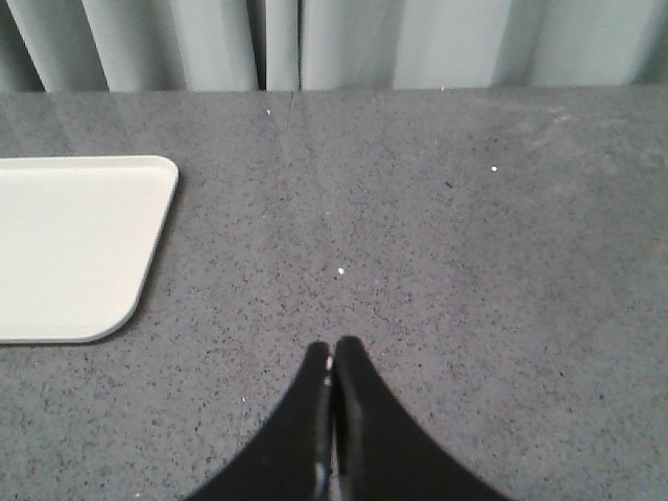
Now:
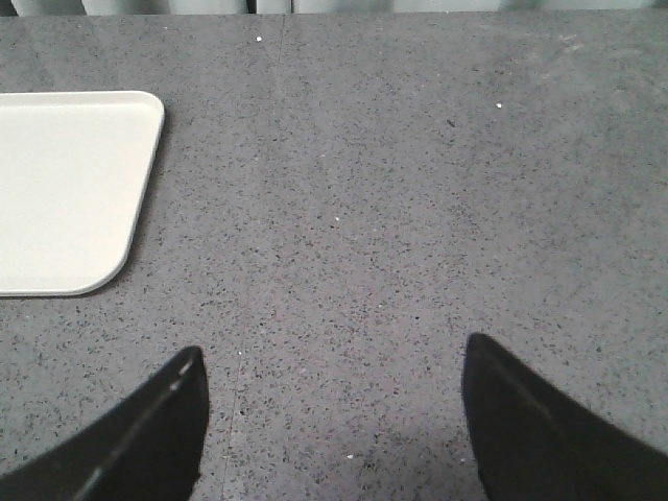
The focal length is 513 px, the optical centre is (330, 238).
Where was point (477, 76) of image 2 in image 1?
[472, 143]
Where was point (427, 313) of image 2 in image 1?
[429, 361]
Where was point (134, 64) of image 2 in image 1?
[152, 133]
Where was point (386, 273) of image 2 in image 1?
[389, 323]
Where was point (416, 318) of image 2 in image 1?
[419, 366]
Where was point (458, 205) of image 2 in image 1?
[458, 258]
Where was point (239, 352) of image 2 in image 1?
[243, 398]
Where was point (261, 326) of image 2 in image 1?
[265, 373]
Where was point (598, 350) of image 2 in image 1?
[601, 397]
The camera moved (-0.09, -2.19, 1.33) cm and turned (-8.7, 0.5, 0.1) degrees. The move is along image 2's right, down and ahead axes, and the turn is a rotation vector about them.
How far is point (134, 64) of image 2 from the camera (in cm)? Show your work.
Same point in image 1: (152, 133)
Lens distortion: small
With the camera's turn undone = (152, 133) rotated by (8.7, -0.5, -0.1) degrees = (139, 48)
Parallax in y = 48 − 64 = -16 px
Pixels from centre = 48 − 238 = -190 px
Depth = (focal length × move down − pixels from centre × move ahead) / parallax = (513 × (-2.19) − (-190) × 1.33) / (-16) = (-1123.47 − (-252.7)) / (-16) = -870.77 / (-16) = 54.4 cm
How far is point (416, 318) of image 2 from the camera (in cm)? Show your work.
Same point in image 1: (419, 366)
Lens distortion: small
With the camera's turn undone = (419, 366) rotated by (8.7, -0.5, -0.1) degrees = (412, 285)
Parallax in y = 285 − 318 = -33 px
Pixels from centre = 285 − 238 = 47 px
Depth = (focal length × move down − pixels from centre × move ahead) / parallax = (513 × (-2.19) − 47 × 1.33) / (-33) = (-1123.47 − 62.51) / (-33) = -1185.98 / (-33) = 35.9 cm
